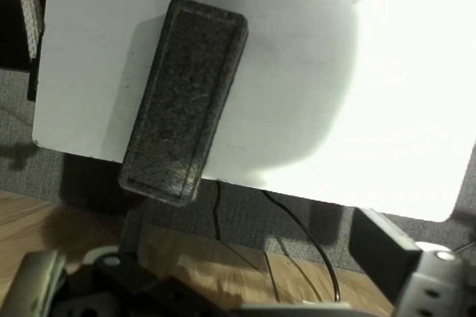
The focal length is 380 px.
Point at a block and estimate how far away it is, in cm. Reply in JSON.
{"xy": [184, 101], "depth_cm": 24.7}
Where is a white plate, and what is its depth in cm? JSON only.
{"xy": [302, 65], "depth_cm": 25.7}
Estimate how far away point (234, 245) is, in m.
1.19
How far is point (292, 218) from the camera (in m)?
1.17
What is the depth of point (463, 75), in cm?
24.4
